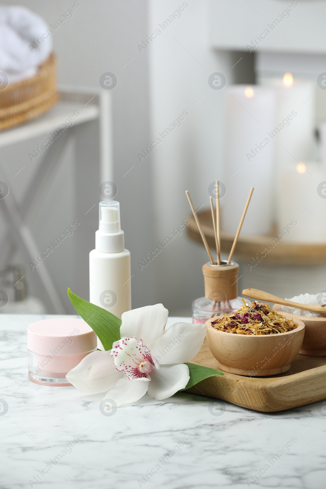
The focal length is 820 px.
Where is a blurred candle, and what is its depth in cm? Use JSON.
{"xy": [291, 127], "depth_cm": 122.9}
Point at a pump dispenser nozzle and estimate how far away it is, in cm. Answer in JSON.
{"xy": [109, 228], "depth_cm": 80.8}
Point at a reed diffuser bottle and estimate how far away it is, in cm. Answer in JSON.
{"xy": [218, 271], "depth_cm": 83.0}
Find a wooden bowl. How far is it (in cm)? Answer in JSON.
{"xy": [254, 349], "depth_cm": 71.5}
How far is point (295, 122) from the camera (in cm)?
122.3
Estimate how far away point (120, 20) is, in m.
1.449
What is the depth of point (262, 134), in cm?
117.9
